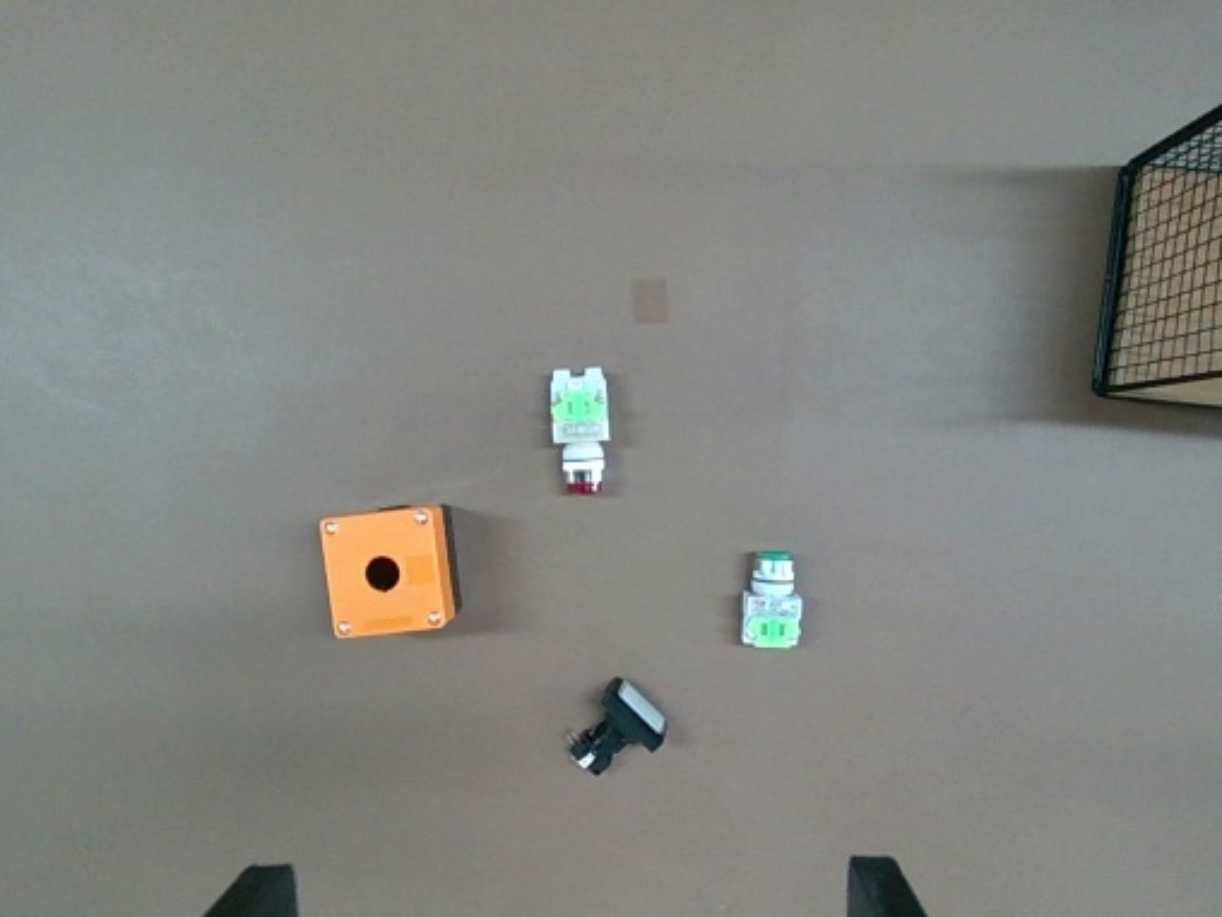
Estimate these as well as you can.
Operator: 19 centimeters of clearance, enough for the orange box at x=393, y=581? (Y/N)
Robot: Y.
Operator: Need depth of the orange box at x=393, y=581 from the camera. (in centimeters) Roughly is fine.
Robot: 59 centimeters.
